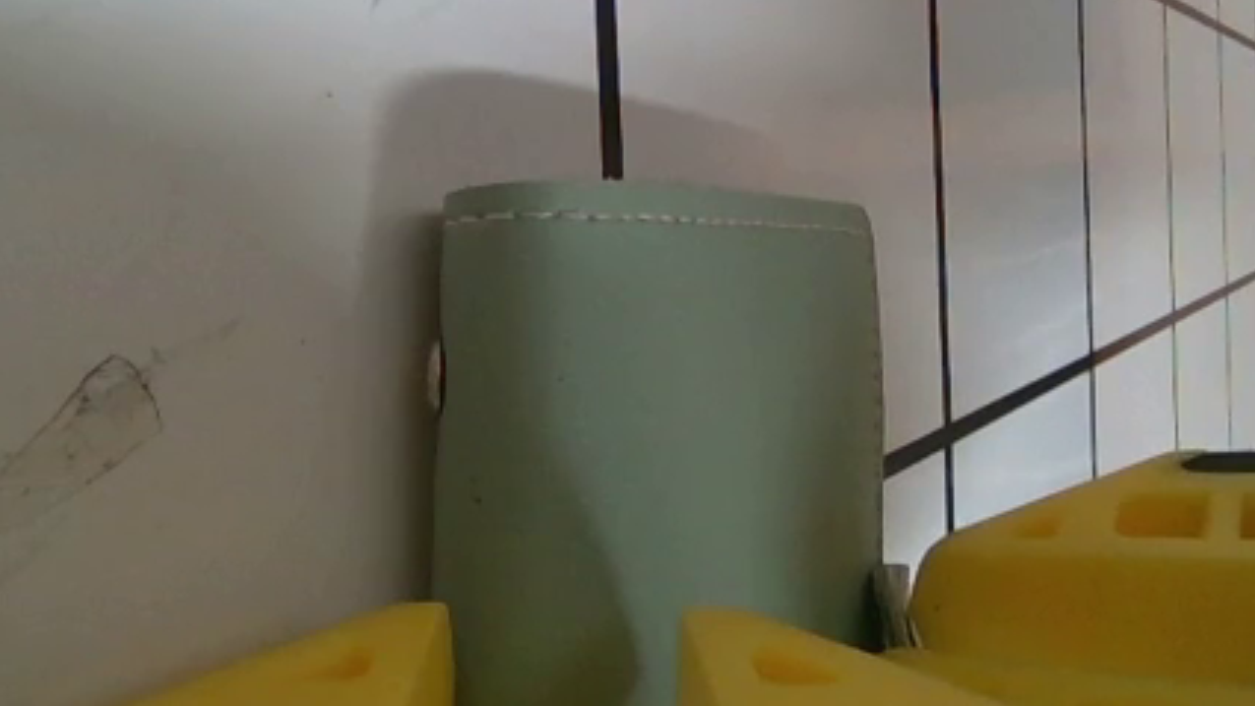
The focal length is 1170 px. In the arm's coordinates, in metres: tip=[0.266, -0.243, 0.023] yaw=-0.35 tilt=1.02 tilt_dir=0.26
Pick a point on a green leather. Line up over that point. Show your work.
Green leather: at (659, 420)
Going straight down, the gripper lands at: (564, 659)
Error right in the image ≈ 0.008 m
Error up in the image ≈ 0.019 m
Image right, in the arm's axes = (cos(yaw), sin(yaw)) = (cos(-0.35), sin(-0.35)) = (0.939, -0.343)
Image up, in the arm's axes = (-sin(yaw), cos(yaw)) = (0.343, 0.939)
Move = error right × image right + error up × image up = 0.008 × (0.939, -0.343) + 0.019 × (0.343, 0.939) = (0.014, 0.015) m
Goal = tip + move = (0.266, -0.243) + (0.014, 0.015) = (0.280, -0.228) m
Length of the move = √(0.014² + 0.015²) = 0.021 m
Lined up already (within 0.02 m)? 0.021 ≥ 0.02, so no
